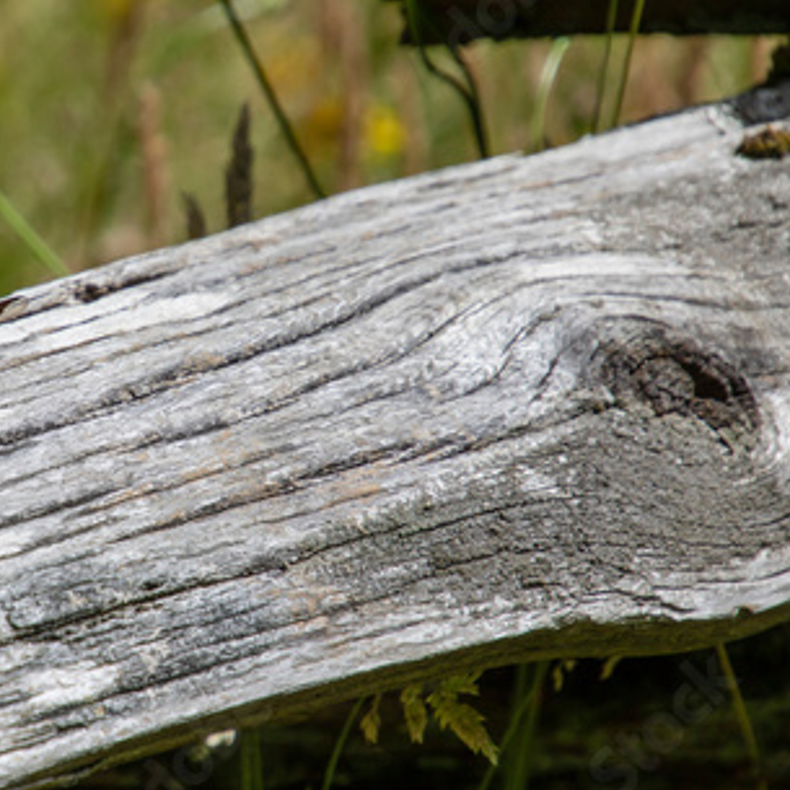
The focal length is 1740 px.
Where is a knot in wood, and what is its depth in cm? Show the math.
Location: (682, 384)
Edge pixels: (604, 348), (757, 418)
Size in pixels = √((757 − 604)² + (418 − 348)²) = 168 px
Actual size ≈ 3.5 cm
Depth = focal length × actual size ÷ size in pixels = 1740 × 3.5 ÷ 168 = 36.2 cm
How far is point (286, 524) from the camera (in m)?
0.339
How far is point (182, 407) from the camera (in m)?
0.354
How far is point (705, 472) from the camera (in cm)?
36.2
